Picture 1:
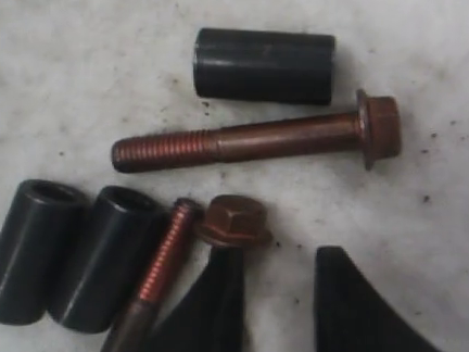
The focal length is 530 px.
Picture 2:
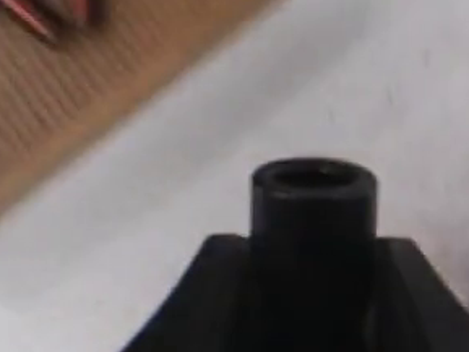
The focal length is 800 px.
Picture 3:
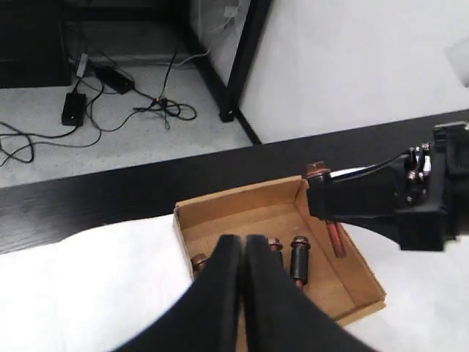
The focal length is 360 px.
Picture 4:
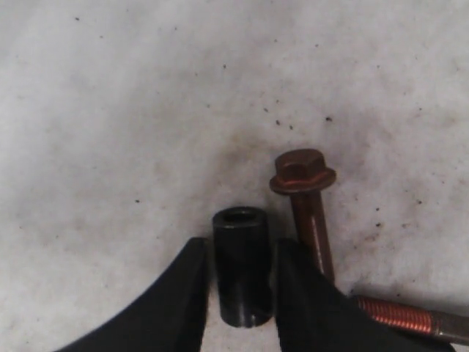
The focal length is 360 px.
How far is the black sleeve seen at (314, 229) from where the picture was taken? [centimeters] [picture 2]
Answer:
10.2cm
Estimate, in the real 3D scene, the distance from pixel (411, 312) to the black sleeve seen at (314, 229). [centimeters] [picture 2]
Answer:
1.7cm
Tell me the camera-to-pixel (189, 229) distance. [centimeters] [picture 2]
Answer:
22.6cm
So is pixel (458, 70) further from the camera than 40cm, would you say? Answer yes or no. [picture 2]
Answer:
No
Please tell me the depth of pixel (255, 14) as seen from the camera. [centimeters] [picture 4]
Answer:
11.0cm
